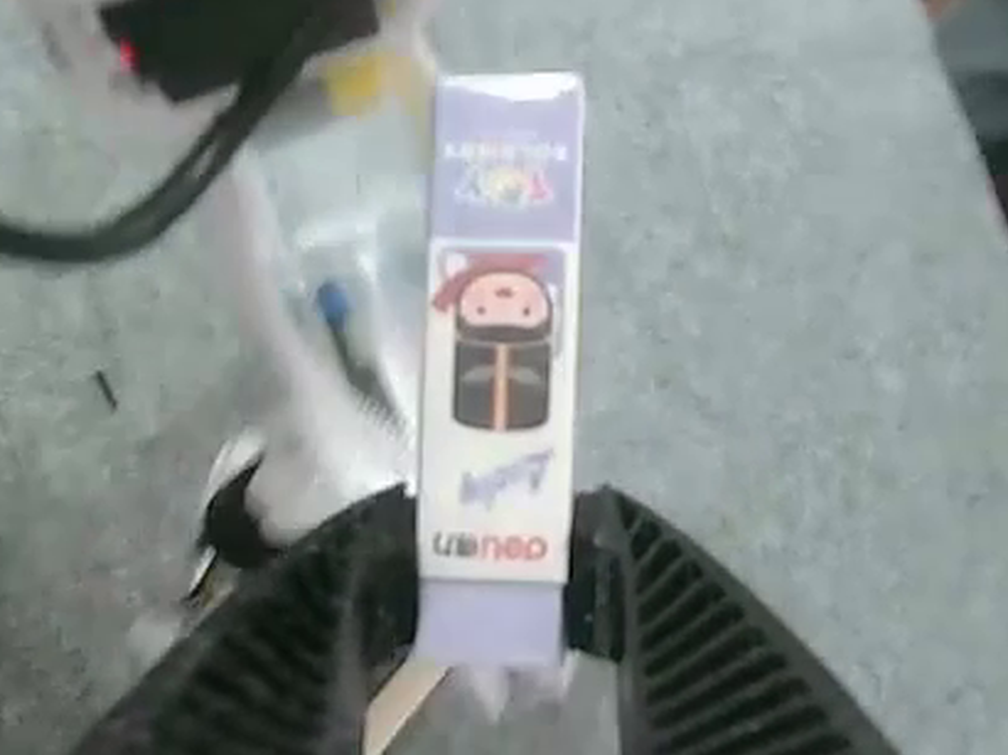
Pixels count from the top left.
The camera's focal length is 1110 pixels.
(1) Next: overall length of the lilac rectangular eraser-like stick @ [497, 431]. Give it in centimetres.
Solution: 6.7 centimetres
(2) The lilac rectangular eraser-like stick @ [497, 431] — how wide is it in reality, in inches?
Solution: 0.7 inches
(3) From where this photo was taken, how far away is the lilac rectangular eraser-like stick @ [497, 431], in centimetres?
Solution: 12.6 centimetres
